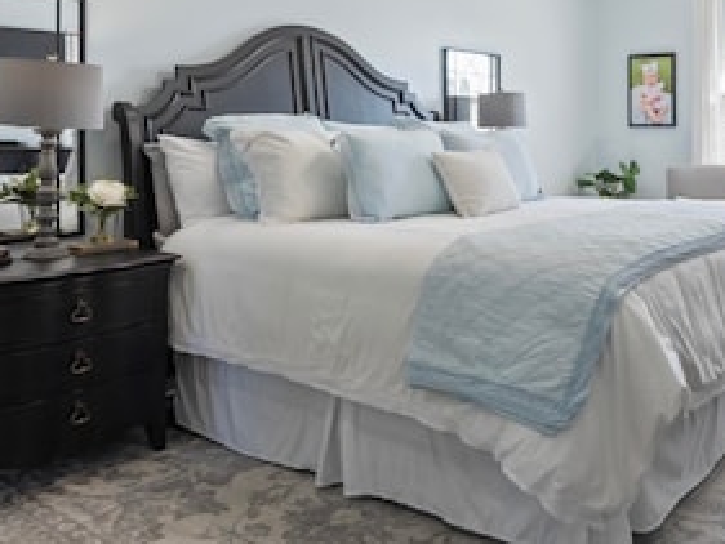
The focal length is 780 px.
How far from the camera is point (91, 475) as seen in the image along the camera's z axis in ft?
10.0

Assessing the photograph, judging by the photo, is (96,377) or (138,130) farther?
(138,130)

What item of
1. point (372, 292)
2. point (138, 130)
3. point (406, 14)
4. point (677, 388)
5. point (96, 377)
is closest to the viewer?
point (677, 388)

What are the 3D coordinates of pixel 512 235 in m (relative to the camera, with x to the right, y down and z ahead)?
(0.49, -0.12, 2.49)

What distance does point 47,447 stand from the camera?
291 cm

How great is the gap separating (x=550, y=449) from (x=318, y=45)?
9.44 ft

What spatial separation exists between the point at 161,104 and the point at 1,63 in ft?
2.82

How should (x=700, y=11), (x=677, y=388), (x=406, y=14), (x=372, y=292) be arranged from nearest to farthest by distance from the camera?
(x=677, y=388) → (x=372, y=292) → (x=406, y=14) → (x=700, y=11)

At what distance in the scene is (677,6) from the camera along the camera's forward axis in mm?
5869

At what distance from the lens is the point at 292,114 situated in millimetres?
4130

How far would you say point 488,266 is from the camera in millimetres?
2261

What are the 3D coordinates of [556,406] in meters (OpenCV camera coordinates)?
(0.49, 0.34, 1.97)

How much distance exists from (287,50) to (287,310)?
1807mm

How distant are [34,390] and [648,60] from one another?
519cm

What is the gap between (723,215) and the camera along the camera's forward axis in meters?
2.94

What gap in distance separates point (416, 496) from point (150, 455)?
45.3 inches

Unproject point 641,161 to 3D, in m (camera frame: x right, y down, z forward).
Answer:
(2.39, -0.94, 6.30)

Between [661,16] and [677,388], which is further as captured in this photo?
[661,16]

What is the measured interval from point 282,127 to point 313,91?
63 cm

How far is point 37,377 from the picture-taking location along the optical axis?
9.42 feet

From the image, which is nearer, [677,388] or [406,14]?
[677,388]

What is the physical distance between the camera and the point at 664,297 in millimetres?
2162

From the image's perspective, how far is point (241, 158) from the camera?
11.3ft
